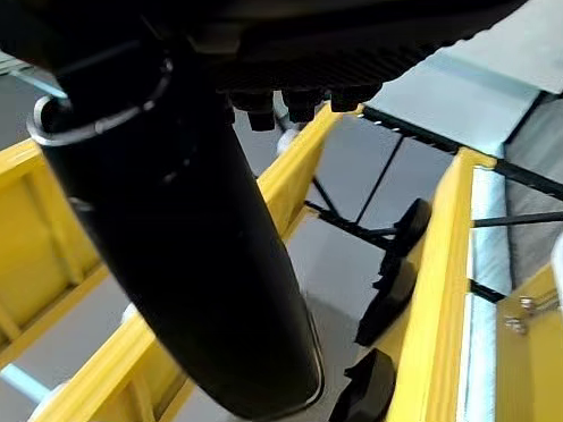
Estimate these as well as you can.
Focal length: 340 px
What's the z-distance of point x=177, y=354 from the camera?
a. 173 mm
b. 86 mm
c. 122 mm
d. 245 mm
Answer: b
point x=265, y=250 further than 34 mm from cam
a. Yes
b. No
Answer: a
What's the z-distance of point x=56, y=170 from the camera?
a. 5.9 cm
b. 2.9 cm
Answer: a
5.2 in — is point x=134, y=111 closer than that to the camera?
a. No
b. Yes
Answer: b
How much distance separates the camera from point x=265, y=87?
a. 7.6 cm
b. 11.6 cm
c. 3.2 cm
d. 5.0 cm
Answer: a
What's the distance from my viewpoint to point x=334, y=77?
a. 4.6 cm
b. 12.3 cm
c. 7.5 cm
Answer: c
